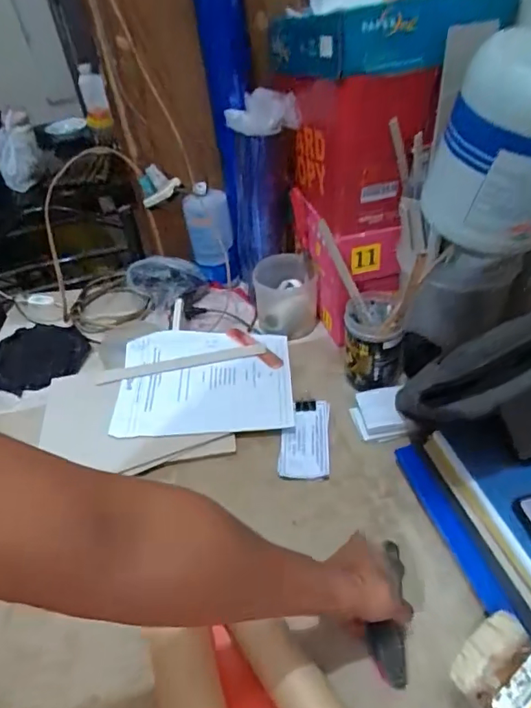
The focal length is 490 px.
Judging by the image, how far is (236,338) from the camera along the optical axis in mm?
871

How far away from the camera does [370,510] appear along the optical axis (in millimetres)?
652

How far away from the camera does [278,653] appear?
21.24 inches

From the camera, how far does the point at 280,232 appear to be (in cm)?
98.2

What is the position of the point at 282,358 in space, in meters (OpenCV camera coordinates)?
(0.030, 0.007, 0.856)

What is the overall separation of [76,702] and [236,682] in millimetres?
169

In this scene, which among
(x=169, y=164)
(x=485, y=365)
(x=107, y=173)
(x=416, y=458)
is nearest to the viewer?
(x=485, y=365)

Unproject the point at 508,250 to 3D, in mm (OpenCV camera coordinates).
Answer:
(267, -113, 543)

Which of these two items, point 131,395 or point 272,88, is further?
point 131,395

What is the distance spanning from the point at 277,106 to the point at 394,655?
0.72 meters

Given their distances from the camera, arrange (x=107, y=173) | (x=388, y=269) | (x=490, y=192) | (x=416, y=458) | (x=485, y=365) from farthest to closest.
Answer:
1. (x=107, y=173)
2. (x=388, y=269)
3. (x=416, y=458)
4. (x=485, y=365)
5. (x=490, y=192)

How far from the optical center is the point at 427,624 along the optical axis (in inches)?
21.45

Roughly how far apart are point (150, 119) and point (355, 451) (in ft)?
2.01

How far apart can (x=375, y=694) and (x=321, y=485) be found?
243 millimetres

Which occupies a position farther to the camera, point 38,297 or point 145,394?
point 38,297

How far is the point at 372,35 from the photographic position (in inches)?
21.73

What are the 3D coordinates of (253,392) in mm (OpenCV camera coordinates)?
(-19, 61, 783)

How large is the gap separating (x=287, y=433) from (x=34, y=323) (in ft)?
1.97

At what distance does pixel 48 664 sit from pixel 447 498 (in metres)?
0.50

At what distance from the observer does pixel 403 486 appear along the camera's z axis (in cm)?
66.5

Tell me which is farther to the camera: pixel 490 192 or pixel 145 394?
pixel 145 394

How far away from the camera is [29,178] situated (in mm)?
1513

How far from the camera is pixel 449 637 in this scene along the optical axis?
528 millimetres
